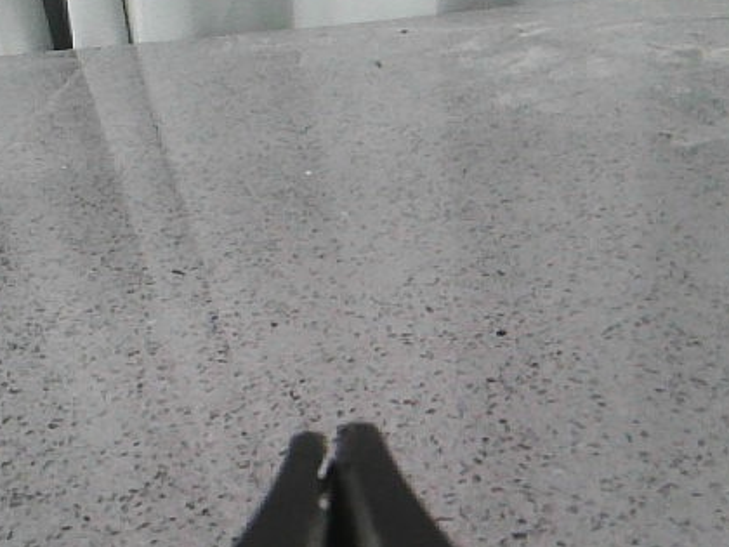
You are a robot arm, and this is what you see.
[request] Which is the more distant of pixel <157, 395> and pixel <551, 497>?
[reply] pixel <157, 395>
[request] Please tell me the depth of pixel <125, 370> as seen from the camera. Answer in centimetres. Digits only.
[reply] 28.5
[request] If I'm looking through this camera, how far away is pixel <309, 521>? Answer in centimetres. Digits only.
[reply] 8.8
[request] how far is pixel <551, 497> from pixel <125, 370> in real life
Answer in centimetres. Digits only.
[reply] 14.6
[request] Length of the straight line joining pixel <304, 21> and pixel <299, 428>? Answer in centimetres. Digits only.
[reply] 48.3
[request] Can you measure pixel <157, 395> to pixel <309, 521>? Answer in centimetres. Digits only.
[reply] 19.2
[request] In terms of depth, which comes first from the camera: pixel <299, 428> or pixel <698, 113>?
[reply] pixel <299, 428>
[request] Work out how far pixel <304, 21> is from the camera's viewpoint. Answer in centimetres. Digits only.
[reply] 66.6
